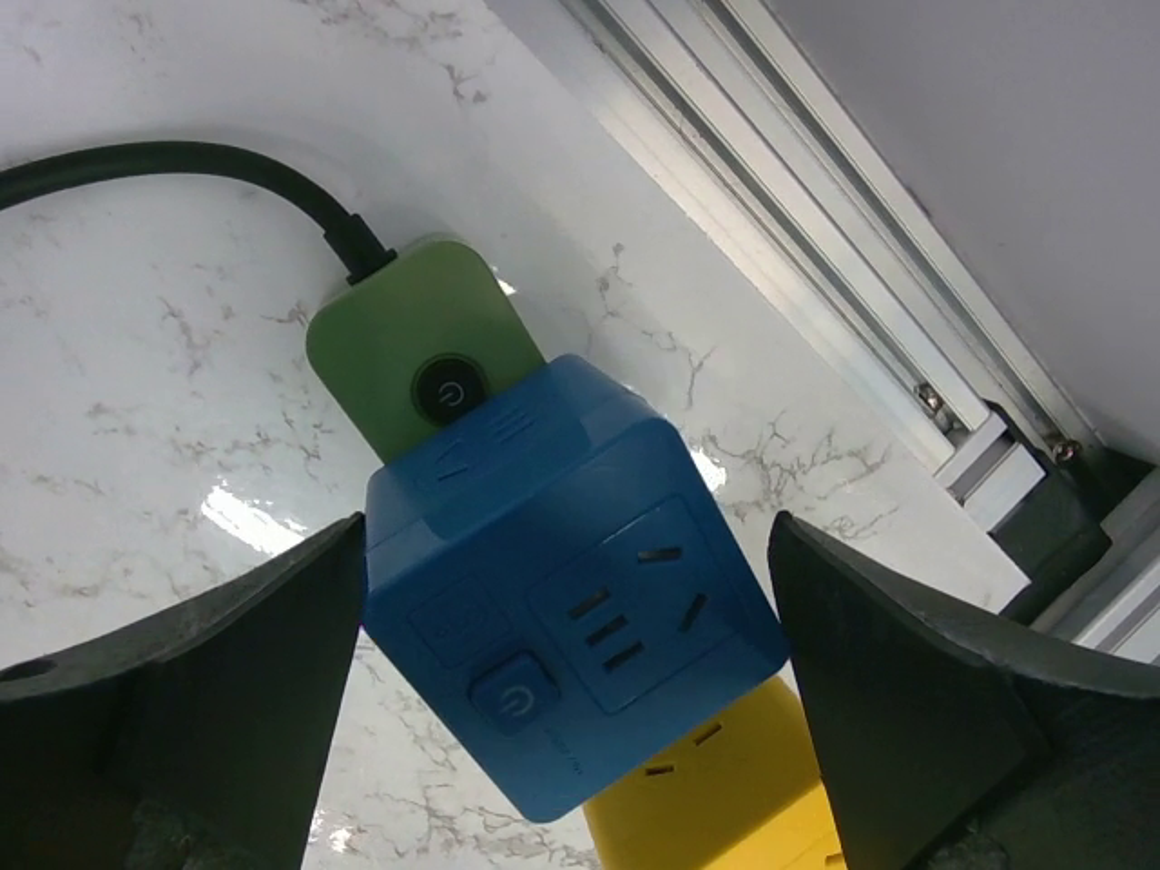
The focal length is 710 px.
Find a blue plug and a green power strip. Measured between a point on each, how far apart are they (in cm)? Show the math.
Blue plug: pixel (566, 599), depth ≈ 12.0 cm
Green power strip: pixel (425, 339), depth ≈ 16.2 cm
Gap in the image plane ≈ 5.9 cm
Depth gap = 16.2 - 12.0 = 4.2 cm
Straight-line distance = √(gap in the image plane² + depth gap²) = √(5.9² + 4.2²) = 7.2 cm
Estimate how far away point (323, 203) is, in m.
0.17
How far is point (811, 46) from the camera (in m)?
0.22
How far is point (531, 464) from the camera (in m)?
0.12
